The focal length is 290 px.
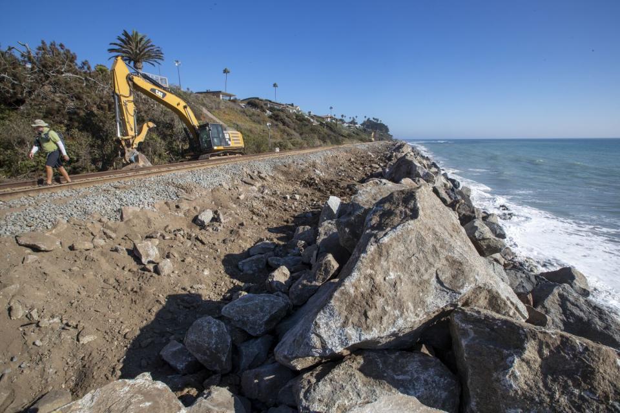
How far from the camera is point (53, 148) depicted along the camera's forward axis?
21.8 ft

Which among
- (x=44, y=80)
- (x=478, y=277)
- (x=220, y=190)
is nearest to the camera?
(x=478, y=277)

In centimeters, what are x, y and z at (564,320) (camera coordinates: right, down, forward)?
(328, 147, 381)

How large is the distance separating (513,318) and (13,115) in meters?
17.1

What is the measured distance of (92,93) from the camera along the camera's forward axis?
1323 centimetres

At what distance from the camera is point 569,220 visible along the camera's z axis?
39.1ft

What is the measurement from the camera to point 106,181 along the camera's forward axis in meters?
6.82

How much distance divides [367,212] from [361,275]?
1.66m

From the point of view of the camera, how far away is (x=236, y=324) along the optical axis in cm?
350

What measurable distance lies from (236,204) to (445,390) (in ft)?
20.4

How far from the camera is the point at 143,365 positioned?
129 inches

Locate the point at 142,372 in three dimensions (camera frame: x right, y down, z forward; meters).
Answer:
(-1.83, 1.81, 3.21)

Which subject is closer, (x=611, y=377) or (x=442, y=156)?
(x=611, y=377)

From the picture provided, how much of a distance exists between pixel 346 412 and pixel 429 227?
1772mm

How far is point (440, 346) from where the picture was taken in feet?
8.81

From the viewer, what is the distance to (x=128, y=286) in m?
4.17

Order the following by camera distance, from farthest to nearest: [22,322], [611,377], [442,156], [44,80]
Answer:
[442,156]
[44,80]
[22,322]
[611,377]

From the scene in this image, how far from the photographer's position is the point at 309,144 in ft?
104

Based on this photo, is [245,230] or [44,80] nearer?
[245,230]

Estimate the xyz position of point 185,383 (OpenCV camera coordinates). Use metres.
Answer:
(-1.28, 1.82, 3.02)

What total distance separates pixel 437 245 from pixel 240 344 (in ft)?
7.94

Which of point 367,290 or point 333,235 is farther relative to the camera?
point 333,235

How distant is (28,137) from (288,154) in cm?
1027
